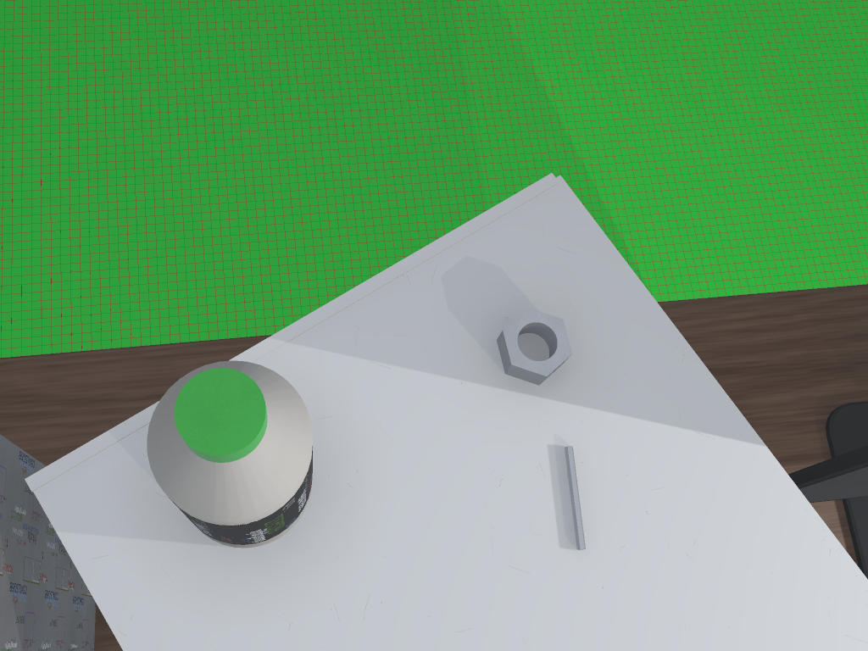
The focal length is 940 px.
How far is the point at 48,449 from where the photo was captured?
726mm

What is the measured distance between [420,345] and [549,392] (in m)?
0.070

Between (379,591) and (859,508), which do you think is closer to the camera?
(379,591)

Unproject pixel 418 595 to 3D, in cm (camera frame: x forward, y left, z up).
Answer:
(44.3, 0.7, -12.7)

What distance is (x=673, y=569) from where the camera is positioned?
0.462m

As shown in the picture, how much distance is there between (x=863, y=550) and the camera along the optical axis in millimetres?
769

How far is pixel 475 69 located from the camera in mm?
1884

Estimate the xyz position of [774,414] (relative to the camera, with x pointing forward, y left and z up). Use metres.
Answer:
(0.809, -0.291, -0.077)

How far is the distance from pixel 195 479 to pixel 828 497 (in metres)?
0.477

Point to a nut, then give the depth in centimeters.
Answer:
(546, 331), 48.3 centimeters

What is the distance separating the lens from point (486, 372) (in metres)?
0.483

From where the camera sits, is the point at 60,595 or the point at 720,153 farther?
the point at 720,153

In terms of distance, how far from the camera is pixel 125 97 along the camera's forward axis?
1769mm

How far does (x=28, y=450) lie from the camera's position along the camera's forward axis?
28.48 inches

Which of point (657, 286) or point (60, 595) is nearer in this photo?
point (60, 595)

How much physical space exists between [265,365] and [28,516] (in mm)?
180

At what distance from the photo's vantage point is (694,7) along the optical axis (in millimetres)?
2001

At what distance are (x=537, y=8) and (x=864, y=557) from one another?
1457 millimetres
